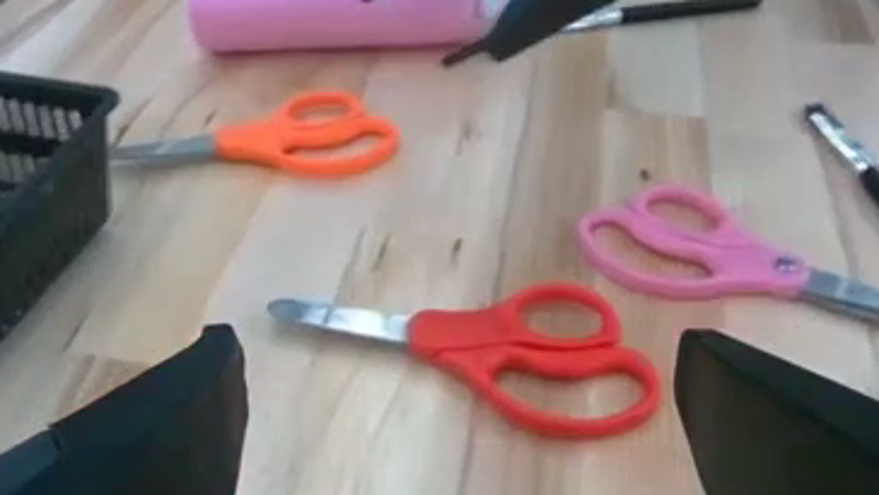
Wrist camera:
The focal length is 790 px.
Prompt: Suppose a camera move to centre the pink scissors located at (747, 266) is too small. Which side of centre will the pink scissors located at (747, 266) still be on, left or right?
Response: Right

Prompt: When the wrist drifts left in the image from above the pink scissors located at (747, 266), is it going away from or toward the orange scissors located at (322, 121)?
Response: Toward

